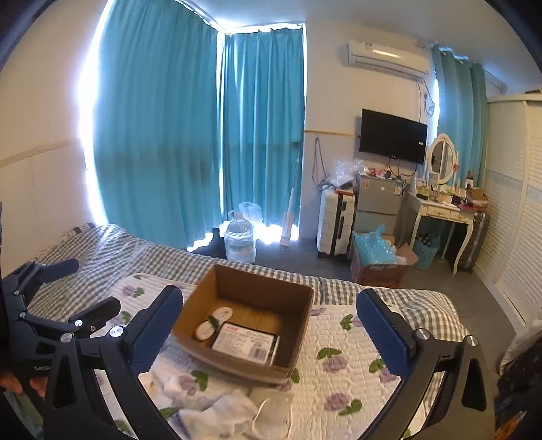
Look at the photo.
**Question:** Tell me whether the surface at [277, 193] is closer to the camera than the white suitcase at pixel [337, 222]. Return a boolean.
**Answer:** False

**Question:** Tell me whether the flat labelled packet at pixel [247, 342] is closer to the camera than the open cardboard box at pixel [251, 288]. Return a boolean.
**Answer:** True

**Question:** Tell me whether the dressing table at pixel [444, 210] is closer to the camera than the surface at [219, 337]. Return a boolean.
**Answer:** False

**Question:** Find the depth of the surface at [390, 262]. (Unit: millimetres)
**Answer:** 1291 mm.

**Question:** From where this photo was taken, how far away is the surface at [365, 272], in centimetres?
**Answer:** 138.0 cm.

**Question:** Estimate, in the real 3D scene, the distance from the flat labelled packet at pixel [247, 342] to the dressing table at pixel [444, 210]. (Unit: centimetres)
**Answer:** 195.7 cm.

